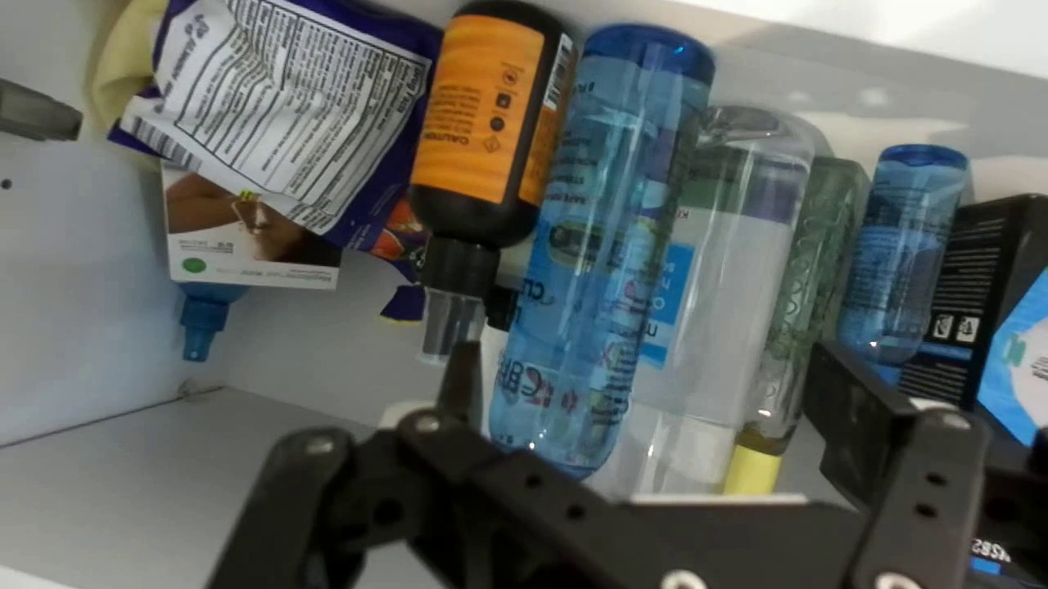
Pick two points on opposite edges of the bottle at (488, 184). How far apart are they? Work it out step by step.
True size ≈ 4.4 cm
Opposite edges: (414, 168), (542, 196)
Size in pixels = √((542 - 414)² + (196 - 168)²) = 131 px
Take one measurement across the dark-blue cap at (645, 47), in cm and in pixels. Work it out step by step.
True size ≈ 4.2 cm
Opposite edges: (591, 35), (714, 63)
Size in pixels = √((714 - 591)² + (63 - 35)²) = 126 px
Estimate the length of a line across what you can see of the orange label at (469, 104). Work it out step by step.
True size ≈ 3.3 cm
Opposite edges: (431, 95), (524, 117)
Size in pixels = √((524 - 431)² + (117 - 95)²) = 96 px
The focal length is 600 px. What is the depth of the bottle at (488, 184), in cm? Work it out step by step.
Depth = focal length · true size / size in pixels = 600 · 4.4 / 131 = 20.2 cm
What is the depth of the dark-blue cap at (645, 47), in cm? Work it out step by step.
Depth = focal length · true size / size in pixels = 600 · 4.2 / 126 = 20.0 cm
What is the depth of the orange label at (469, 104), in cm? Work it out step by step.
Depth = focal length · true size / size in pixels = 600 · 3.3 / 96 = 20.6 cm
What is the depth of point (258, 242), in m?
0.36
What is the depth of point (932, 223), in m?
0.24
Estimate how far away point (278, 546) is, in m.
0.08
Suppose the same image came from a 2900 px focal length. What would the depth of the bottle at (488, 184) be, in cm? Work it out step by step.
Depth = focal length · true size / size in pixels = 2900 · 4.4 / 131 = 97.4 cm
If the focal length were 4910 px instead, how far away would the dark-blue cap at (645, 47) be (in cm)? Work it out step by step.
Depth = focal length · true size / size in pixels = 4910 · 4.2 / 126 = 163.7 cm
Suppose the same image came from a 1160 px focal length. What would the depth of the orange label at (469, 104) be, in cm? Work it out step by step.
Depth = focal length · true size / size in pixels = 1160 · 3.3 / 96 = 39.9 cm
